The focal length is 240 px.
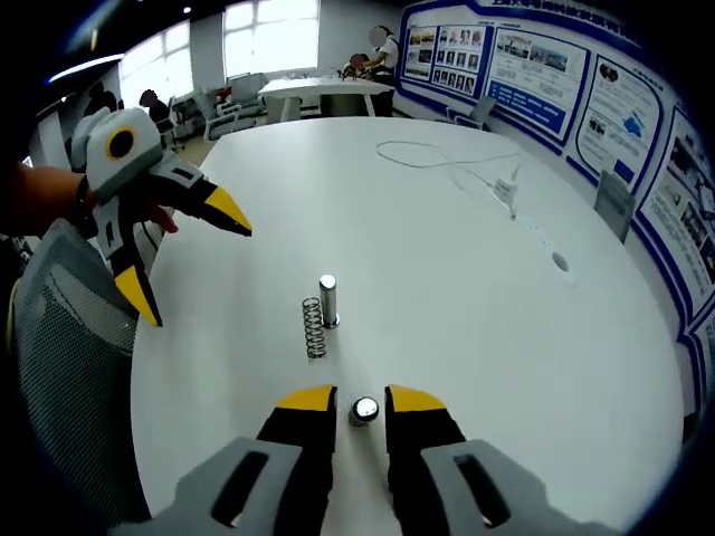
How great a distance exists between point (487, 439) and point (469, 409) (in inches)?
1.36

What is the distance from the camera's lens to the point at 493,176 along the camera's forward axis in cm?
44.4

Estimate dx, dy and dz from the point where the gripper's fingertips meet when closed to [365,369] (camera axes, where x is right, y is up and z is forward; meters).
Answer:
(-0.001, -0.012, 0.054)

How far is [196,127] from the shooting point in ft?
9.309

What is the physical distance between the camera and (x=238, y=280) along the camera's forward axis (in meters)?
0.222

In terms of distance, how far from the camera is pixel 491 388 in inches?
6.72

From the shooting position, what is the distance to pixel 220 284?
21.8 centimetres

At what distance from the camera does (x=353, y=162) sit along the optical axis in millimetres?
403

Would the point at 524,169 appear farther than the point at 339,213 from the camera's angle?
Yes

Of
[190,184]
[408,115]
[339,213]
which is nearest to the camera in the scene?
[190,184]

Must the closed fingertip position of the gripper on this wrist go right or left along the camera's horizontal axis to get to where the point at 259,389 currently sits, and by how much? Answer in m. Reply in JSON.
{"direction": "left", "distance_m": 0.085}

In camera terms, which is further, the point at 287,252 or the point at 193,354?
the point at 287,252

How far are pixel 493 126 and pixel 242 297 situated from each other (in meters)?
2.823

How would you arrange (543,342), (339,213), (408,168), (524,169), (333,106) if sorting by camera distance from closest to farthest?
(543,342) → (339,213) → (408,168) → (524,169) → (333,106)

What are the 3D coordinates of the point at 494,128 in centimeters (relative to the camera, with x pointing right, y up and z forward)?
(144.1, 160.5, 189.0)

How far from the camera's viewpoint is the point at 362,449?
0.454 ft

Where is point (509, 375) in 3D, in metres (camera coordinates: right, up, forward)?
(0.141, -0.094, 0.177)

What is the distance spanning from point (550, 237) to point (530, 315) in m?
0.217

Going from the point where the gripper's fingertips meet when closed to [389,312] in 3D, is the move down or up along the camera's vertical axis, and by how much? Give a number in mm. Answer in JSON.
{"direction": "up", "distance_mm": 29}

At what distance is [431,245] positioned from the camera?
0.275 meters

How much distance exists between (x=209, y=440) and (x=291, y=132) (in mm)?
653

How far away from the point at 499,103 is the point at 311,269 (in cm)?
274.1

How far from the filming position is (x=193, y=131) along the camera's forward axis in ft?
9.282

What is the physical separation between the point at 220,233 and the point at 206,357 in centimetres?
16.7

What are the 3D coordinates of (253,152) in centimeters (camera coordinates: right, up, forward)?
(-24.3, 27.9, 43.6)

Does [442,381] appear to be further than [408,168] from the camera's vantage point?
No

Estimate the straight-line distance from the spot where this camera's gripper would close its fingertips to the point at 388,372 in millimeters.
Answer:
58
